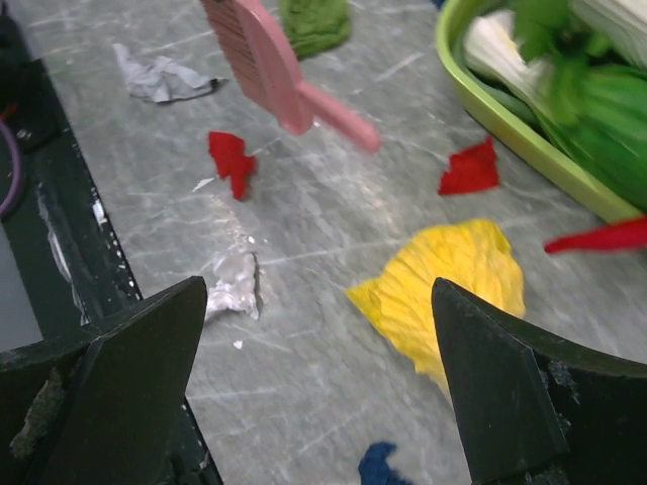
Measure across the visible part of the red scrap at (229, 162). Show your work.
Physical span ~ 3.6 cm
Opposite edges: (217, 171), (244, 153)
Span in pixels = sqrt((244 - 217)**2 + (171 - 153)**2) = 32 px
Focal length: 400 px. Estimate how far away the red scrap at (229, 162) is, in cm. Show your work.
Depth = focal length * physical span / span in pixels = 400 * 3.6 / 32 = 45.0 cm
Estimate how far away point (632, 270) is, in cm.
35.7
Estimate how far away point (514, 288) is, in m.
0.30
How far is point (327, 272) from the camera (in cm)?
39.9
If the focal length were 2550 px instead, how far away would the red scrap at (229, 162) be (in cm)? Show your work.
Depth = focal length * physical span / span in pixels = 2550 * 3.6 / 32 = 286.9 cm
